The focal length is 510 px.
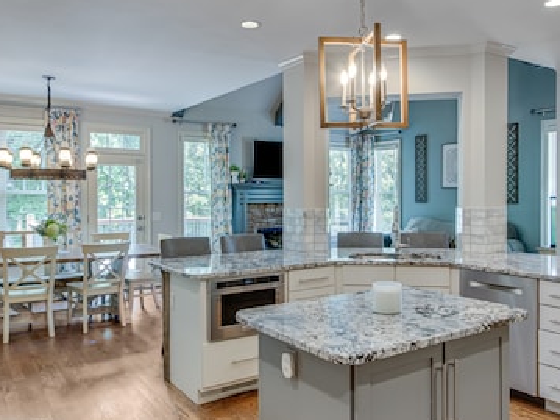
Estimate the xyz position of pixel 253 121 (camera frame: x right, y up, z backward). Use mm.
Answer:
(-415, 1447, -8255)

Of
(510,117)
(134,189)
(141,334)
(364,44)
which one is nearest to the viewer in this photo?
(364,44)

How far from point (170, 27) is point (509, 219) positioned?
4781 millimetres

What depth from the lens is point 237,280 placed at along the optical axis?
3.38m

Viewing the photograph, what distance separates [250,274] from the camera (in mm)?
3407

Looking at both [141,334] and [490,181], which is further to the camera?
[141,334]

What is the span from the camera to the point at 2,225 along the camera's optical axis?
21.4 feet

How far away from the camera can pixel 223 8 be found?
3317mm

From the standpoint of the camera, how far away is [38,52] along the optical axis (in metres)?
4.43

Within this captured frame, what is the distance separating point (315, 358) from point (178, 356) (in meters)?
2.06

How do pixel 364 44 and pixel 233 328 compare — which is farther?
pixel 233 328

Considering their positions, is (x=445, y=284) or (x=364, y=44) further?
(x=445, y=284)

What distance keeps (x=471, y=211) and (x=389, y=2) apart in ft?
6.09

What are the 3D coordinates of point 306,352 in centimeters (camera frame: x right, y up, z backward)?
(10, -50, -179)

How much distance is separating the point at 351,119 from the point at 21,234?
16.9ft

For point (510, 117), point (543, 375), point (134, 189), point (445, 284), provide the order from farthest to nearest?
1. point (134, 189)
2. point (510, 117)
3. point (445, 284)
4. point (543, 375)

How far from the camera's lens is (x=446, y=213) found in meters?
7.38

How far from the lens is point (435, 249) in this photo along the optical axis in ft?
14.3

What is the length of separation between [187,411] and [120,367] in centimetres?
107

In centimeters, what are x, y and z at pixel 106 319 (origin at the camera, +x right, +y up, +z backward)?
(-188, -119, -573)

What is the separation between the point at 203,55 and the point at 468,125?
2.35 metres

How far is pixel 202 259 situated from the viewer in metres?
3.88

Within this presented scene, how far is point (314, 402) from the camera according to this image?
1813 millimetres
